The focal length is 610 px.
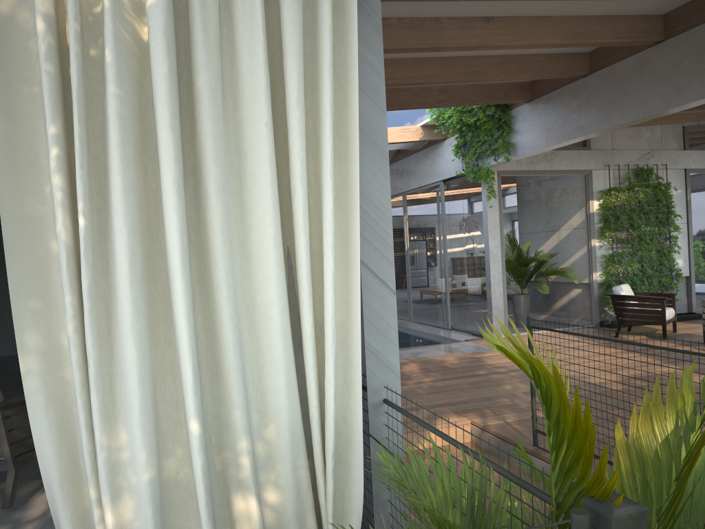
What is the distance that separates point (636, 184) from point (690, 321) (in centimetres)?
250

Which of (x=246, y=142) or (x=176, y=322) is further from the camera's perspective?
(x=246, y=142)

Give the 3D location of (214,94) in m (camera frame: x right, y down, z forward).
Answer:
(-0.45, -0.55, 1.97)

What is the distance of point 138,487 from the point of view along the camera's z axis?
1.81 m

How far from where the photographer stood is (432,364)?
7642 millimetres

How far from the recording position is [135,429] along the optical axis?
1810 millimetres

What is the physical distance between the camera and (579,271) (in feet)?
33.6

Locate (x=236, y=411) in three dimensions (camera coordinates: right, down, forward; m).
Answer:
(-0.38, 0.48, 1.98)

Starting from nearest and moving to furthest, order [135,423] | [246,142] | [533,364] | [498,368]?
[533,364]
[135,423]
[246,142]
[498,368]

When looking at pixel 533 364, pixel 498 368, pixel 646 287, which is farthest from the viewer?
pixel 646 287

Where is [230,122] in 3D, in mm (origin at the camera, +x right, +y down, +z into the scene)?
(-415, -480, 2071)

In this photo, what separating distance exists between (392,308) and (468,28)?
402 centimetres

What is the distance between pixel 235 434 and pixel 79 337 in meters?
0.57

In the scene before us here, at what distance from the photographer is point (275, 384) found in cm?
207

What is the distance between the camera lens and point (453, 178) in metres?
10.9

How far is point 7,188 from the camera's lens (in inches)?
72.6

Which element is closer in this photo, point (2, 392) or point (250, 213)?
point (250, 213)

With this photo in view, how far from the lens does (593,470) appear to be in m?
1.93

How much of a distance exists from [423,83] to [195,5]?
5033 mm

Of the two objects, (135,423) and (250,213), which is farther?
(250,213)

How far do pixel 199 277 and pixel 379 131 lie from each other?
87 cm

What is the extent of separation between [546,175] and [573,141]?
2.37m

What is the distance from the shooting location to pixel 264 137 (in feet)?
6.61
